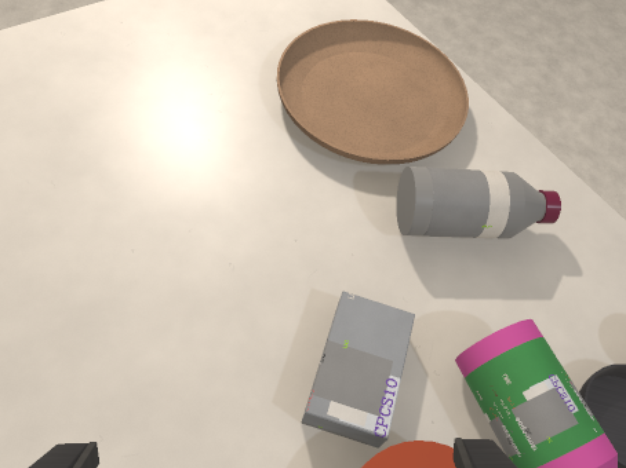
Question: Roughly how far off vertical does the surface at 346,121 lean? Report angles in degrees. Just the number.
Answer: 90

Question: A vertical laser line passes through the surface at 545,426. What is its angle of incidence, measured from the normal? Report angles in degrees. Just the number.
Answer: 29

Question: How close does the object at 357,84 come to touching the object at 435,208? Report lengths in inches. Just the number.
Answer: 0.8

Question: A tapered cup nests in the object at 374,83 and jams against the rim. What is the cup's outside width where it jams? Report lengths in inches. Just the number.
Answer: 7.5

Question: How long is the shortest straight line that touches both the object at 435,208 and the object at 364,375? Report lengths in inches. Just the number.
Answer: 2.9

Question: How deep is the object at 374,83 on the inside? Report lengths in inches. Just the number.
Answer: 0.9

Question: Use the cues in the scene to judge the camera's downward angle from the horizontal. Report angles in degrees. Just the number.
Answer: 58

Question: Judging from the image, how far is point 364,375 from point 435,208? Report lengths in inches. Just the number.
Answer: 5.9

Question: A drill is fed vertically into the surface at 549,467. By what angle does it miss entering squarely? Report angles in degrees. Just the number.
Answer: 49

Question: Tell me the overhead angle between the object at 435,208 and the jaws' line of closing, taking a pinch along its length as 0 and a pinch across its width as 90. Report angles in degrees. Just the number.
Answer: 3

